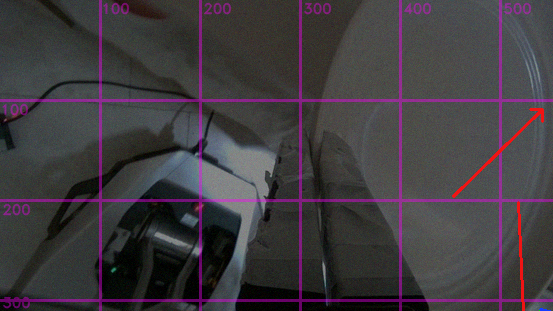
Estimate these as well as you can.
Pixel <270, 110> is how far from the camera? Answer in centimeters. 72.1 cm
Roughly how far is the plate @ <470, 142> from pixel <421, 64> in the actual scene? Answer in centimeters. 5.3 cm
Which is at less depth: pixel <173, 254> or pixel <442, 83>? Pixel <442, 83>
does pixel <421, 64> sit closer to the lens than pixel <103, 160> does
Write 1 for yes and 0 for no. 1
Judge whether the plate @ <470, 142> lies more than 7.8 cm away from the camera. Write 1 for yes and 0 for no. 1
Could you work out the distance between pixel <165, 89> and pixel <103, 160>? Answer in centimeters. 28.8 cm
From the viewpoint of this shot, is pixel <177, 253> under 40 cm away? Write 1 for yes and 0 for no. 0
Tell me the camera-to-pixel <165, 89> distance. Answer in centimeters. 106.4 cm
